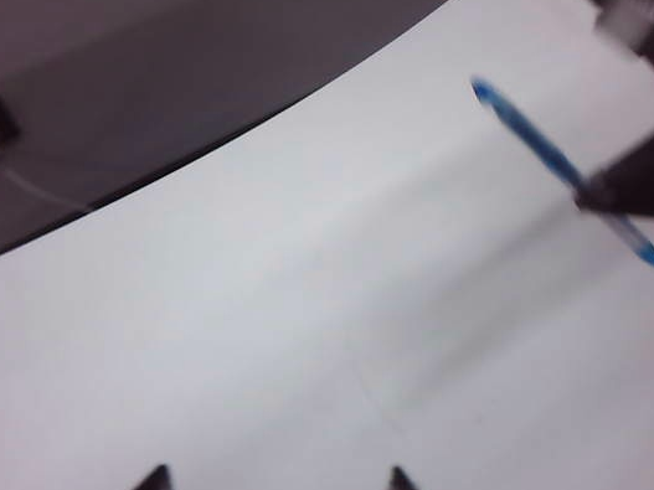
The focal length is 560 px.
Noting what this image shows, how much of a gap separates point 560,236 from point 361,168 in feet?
0.53

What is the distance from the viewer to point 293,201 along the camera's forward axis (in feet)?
1.35

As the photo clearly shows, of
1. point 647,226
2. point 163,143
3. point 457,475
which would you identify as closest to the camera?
point 457,475

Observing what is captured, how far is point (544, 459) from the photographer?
1.197ft

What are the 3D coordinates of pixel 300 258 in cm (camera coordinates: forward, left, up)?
(39.6, 1.8, -1.0)

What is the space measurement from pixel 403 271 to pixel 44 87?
0.59 m

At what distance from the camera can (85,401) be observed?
34.2cm

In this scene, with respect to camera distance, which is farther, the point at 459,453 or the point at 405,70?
the point at 405,70

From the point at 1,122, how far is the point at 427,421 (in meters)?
0.69

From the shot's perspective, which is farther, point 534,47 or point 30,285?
point 534,47

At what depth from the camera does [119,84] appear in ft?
2.70

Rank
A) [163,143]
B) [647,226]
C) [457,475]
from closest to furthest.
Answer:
[457,475], [647,226], [163,143]

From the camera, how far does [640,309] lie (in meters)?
0.42

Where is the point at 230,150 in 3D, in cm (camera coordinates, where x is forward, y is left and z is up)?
(41.8, 7.1, 6.9)

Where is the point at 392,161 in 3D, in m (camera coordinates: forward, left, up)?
(0.436, -0.051, 0.064)

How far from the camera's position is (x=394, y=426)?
1.184 ft

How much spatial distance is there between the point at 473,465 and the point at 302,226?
19.7 cm

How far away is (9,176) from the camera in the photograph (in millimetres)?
847

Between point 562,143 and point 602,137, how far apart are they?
0.04 m

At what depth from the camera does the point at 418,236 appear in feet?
1.36

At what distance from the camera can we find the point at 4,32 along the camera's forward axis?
648mm

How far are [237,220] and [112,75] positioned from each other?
0.51 m

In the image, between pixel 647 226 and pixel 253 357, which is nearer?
pixel 253 357
